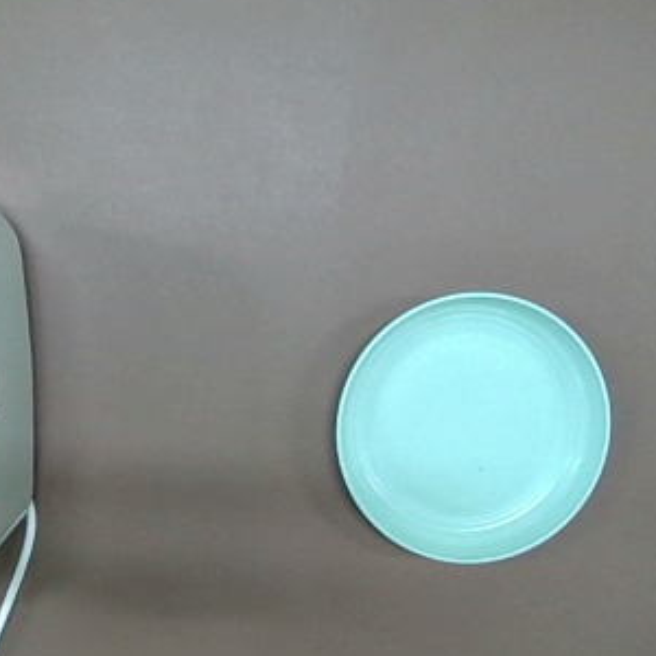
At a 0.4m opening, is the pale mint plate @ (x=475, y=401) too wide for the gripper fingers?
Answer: Nope
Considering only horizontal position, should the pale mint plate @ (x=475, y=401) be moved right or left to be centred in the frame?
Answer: left
